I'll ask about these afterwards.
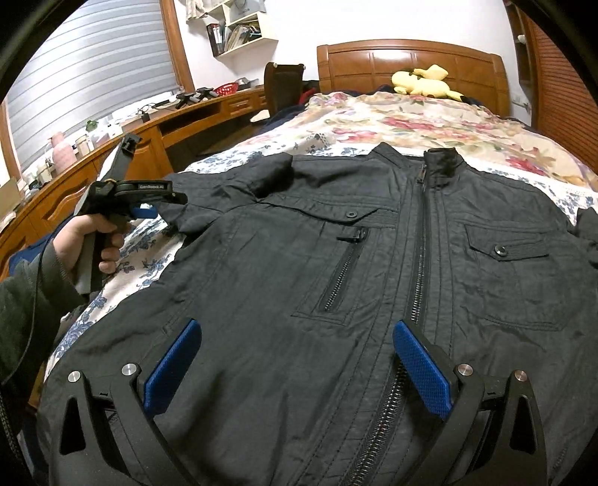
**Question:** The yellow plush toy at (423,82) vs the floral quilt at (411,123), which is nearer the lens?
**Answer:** The floral quilt is closer to the camera.

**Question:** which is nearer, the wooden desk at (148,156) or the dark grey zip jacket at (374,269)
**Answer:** The closer one is the dark grey zip jacket.

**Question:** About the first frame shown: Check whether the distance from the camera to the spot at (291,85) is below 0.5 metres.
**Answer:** no

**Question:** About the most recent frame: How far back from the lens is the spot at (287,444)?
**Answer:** It's about 0.10 metres away.

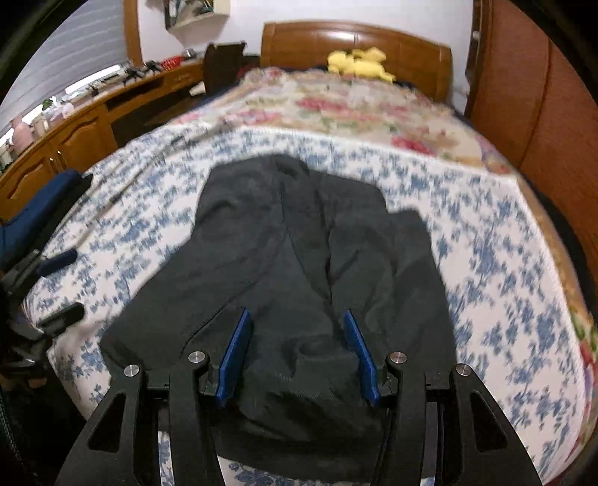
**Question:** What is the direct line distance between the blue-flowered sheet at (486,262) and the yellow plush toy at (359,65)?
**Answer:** approx 1.51 metres

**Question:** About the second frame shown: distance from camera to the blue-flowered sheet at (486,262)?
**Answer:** The depth is 0.29 metres.

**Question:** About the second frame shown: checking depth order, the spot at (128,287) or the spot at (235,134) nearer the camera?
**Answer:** Going with the spot at (128,287).

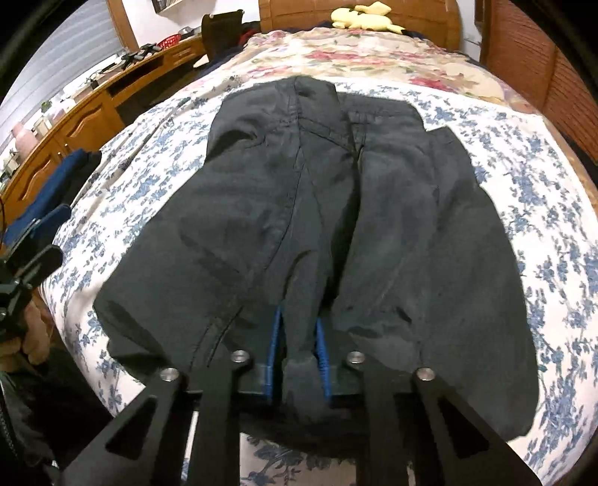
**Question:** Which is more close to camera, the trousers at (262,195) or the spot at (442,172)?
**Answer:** The trousers at (262,195) sits closer.

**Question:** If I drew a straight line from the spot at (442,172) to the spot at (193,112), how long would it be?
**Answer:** 0.54 metres

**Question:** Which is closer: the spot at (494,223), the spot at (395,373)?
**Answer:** It looks like the spot at (395,373) is nearer.

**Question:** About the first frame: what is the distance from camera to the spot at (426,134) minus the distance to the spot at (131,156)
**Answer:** Roughly 0.30 metres farther from the camera.

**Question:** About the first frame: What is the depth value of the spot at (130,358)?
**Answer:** 0.15 metres from the camera.

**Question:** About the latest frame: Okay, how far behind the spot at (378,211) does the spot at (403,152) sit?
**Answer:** Just about 0.03 metres.

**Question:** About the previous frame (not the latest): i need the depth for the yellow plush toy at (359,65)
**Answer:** Approximately 1.10 metres.

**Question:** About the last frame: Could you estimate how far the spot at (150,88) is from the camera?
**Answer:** I'd say 0.91 metres.

